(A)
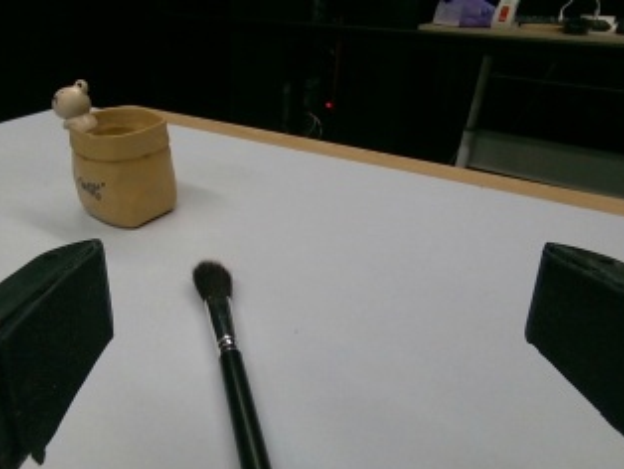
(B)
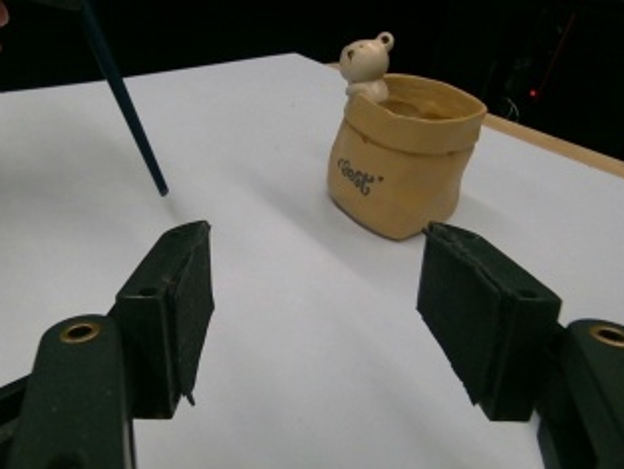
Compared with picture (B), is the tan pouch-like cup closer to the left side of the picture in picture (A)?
yes

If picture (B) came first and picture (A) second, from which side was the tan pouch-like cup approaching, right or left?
right

